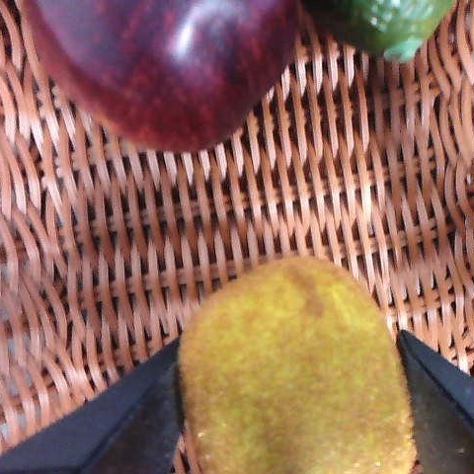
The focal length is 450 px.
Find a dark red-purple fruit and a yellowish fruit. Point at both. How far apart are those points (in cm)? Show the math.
Dark red-purple fruit: at (160, 69), depth ≈ 9.4 cm
Yellowish fruit: at (293, 365), depth ≈ 9.7 cm
Difference in the image plane ≈ 6.9 cm
Depth difference = 9.7 − 9.4 = 0.3 cm
Distance = √(difference in the image plane² + depth difference²) = √(6.9² + 0.3²) = 6.9 cm
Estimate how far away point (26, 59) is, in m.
0.14
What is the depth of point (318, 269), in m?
0.11
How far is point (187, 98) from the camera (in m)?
0.10
